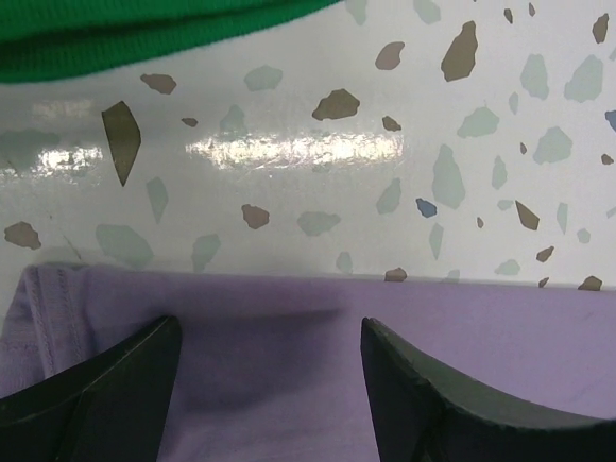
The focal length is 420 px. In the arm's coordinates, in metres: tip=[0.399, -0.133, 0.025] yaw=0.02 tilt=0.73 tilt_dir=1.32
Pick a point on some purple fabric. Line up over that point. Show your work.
Purple fabric: pixel (269, 425)
Spot straight below the gripper: (262, 316)
Error right in the picture ≈ 0.003 m
Error up in the picture ≈ -0.047 m
Picture right, in the arm's axes = (cos(yaw), sin(yaw)) = (cos(0.02), sin(0.02)) = (1.000, 0.020)
Picture up, in the arm's axes = (-sin(yaw), cos(yaw)) = (-0.020, 1.000)
Move = error right * picture right + error up * picture up = 0.003 * (1.000, 0.020) + (-0.047) * (-0.020, 1.000) = (0.004, -0.047) m
Target = tip + move = (0.399, -0.133) + (0.004, -0.047) = (0.403, -0.180) m
Distance to move = sqrt(0.004^2 + (-0.047)^2) = 0.047 m
Lined up already (within 0.02 m)? 0.047 >= 0.02, so no
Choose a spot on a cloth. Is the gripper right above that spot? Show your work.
Cloth: pixel (12, 41)
Spot straight below the gripper: (262, 316)
Error right in the picture ≈ -0.078 m
Error up in the picture ≈ 0.093 m
Picture right, in the arm's axes = (cos(yaw), sin(yaw)) = (cos(0.02), sin(0.02)) = (1.000, 0.020)
Picture up, in the arm's axes = (-sin(yaw), cos(yaw)) = (-0.020, 1.000)
Move = error right * picture right + error up * picture up = -0.078 * (1.000, 0.020) + 0.093 * (-0.020, 1.000) = (-0.080, 0.091) m
Target = tip + move = (0.399, -0.133) + (-0.080, 0.091) = (0.319, -0.042) m
Distance to move = sqrt((-0.080)^2 + 0.091^2) = 0.121 m
Lined up (within 0.02 m)? 0.121 >= 0.02, so no
